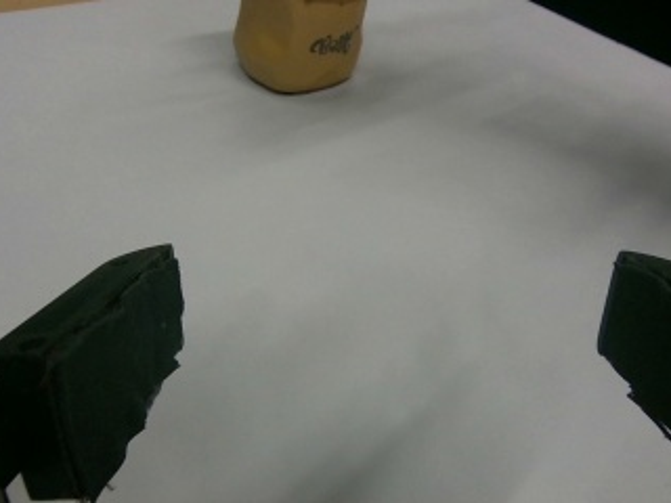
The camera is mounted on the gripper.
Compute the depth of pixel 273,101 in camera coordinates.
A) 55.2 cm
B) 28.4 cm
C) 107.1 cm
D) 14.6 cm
B) 28.4 cm
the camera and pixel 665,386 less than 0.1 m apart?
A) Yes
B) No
A) Yes
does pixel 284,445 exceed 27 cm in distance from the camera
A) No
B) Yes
A) No
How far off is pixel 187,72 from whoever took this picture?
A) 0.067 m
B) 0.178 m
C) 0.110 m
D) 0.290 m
D) 0.290 m
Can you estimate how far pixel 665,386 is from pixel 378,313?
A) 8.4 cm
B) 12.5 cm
B) 12.5 cm
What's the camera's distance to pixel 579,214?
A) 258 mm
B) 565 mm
A) 258 mm
